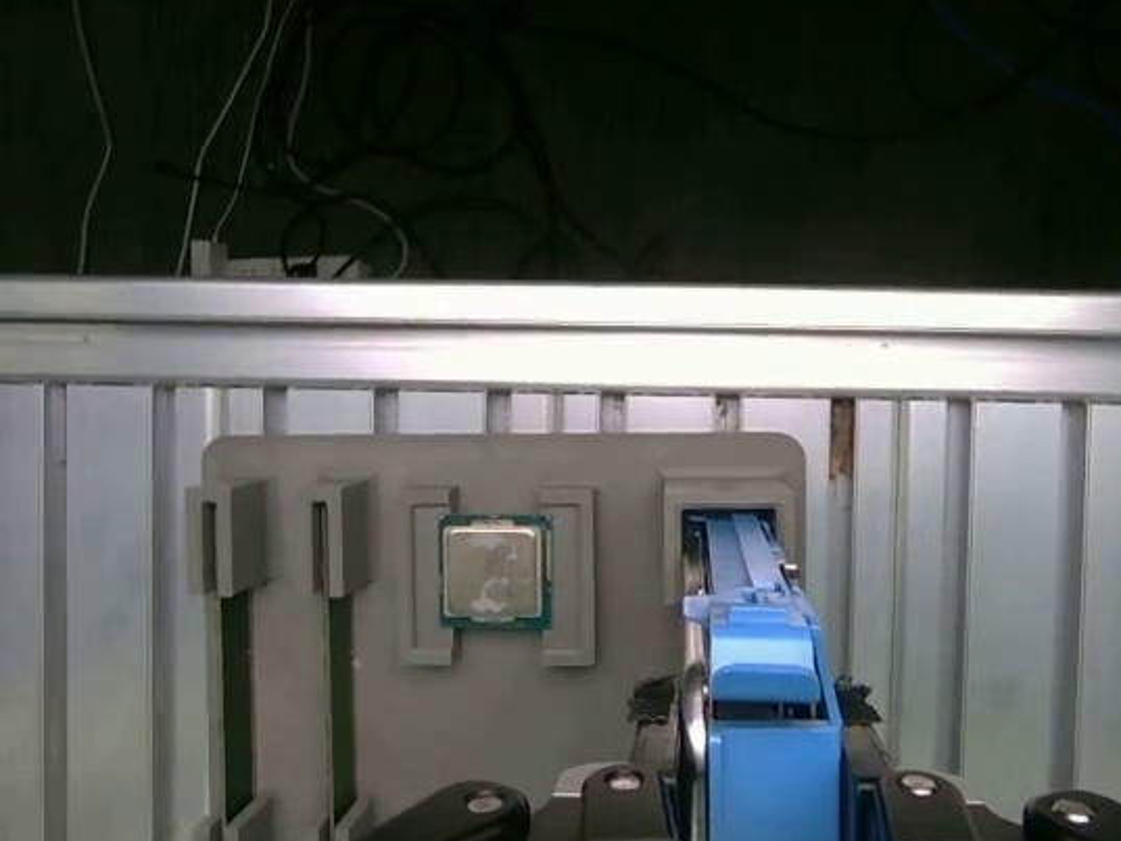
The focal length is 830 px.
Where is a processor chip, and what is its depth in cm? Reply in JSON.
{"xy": [493, 556], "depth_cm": 26.6}
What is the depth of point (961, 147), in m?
1.092
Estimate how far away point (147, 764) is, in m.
0.292
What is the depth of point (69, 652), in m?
0.291
